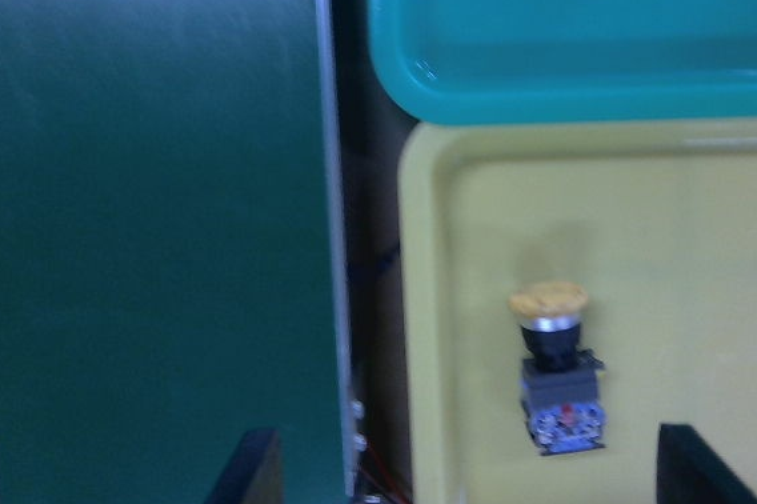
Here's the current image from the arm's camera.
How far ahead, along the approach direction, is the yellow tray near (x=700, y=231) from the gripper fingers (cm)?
Around 15.4 cm
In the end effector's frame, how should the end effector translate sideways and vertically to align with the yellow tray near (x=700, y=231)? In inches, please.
Right by 5.1 in and up by 1.5 in
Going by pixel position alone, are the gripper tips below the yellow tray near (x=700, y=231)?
Yes
